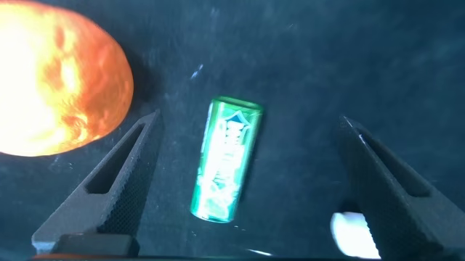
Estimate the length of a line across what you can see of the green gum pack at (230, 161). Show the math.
Physical size ≈ 3.1 cm
Edge pixels: (200, 154), (248, 166)
Size in pixels = √((248 − 200)² + (166 − 154)²) = 49 px
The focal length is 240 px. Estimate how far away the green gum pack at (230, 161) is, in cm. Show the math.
Depth = focal length × physical size ÷ size in pixels = 240 × 3.1 ÷ 49 = 15.2 cm
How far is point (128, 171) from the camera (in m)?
0.087
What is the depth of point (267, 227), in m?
0.176
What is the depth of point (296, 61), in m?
0.137
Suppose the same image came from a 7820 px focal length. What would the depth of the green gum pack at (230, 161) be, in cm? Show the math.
Depth = focal length × physical size ÷ size in pixels = 7820 × 3.1 ÷ 49 = 494.7 cm
